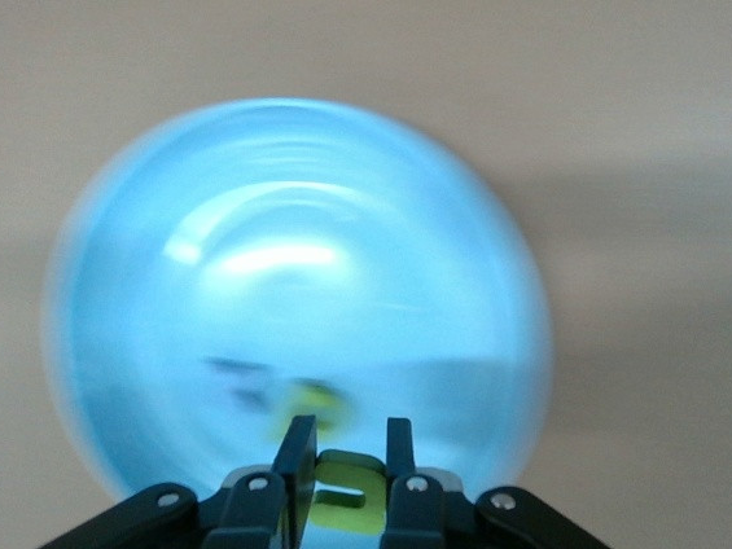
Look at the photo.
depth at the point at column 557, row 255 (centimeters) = 20.6
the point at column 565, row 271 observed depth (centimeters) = 20.6
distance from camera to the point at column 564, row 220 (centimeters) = 20.4
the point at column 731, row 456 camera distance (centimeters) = 20.6
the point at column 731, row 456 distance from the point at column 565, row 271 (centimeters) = 10.6
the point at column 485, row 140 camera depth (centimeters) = 20.4
